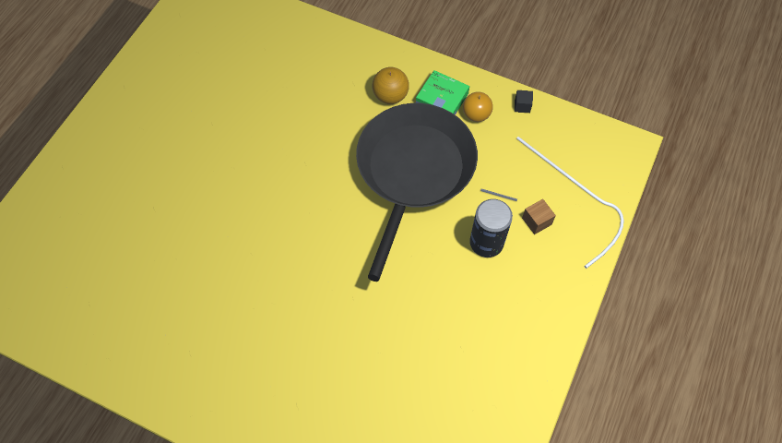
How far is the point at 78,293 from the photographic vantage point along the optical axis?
1434mm

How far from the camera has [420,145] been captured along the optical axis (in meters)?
1.571

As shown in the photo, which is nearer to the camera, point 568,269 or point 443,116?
point 568,269

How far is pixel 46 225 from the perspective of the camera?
1496mm

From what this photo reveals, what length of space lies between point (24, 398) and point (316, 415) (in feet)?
3.440

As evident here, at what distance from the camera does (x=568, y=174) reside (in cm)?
153.8

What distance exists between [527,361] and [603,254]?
261mm

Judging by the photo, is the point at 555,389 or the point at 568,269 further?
the point at 568,269

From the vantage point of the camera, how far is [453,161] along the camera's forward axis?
5.101 feet

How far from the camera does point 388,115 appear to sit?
156.7 centimetres

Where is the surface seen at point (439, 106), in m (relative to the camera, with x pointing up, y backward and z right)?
(0.237, -1.584, 0.100)

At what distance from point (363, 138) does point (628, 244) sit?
38.98 inches

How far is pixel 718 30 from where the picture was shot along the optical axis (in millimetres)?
2509

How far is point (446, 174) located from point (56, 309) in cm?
78.3

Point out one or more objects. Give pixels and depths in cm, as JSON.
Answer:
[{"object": "box", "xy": [443, 92], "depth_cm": 159.9}, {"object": "block", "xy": [539, 216], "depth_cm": 145.7}]

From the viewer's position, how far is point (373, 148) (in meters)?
1.567

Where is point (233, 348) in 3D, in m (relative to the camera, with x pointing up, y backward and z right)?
(-0.229, -1.387, -0.284)

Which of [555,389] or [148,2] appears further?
[148,2]
